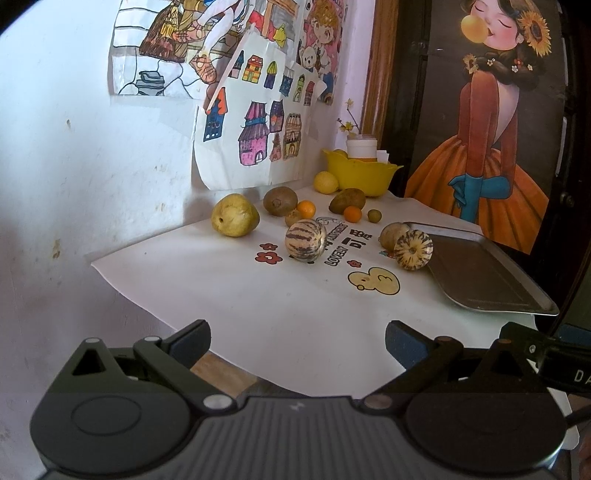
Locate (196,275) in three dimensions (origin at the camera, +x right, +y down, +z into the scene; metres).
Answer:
(-0.101, 0.020, 0.260)

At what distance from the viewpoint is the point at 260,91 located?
1.311 ft

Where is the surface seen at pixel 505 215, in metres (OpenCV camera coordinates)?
(0.804, -0.155, 0.827)

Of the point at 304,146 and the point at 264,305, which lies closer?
the point at 264,305

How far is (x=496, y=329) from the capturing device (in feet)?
0.789

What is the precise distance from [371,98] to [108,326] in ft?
2.811

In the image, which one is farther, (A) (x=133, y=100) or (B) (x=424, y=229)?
(B) (x=424, y=229)

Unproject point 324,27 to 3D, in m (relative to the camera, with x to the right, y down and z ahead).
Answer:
(0.067, -0.570, 0.503)

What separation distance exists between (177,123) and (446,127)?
3.064 feet

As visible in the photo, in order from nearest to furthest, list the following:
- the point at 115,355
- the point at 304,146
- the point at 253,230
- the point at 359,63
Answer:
the point at 115,355, the point at 253,230, the point at 304,146, the point at 359,63

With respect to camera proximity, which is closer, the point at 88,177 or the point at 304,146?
the point at 88,177

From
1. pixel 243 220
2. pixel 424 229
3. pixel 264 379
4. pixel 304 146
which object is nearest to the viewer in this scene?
pixel 264 379

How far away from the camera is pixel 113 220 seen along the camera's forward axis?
0.256 meters

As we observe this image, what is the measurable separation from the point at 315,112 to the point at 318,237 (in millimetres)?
473

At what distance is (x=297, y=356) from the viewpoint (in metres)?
0.189

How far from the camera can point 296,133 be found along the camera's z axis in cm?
56.6

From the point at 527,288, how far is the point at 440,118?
772 millimetres

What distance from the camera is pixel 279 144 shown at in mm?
510

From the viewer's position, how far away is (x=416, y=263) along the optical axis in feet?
1.065

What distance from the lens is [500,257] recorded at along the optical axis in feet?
1.349

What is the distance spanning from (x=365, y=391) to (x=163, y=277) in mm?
205

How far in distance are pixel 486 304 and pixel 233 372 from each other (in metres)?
0.303

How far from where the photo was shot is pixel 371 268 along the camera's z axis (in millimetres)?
335
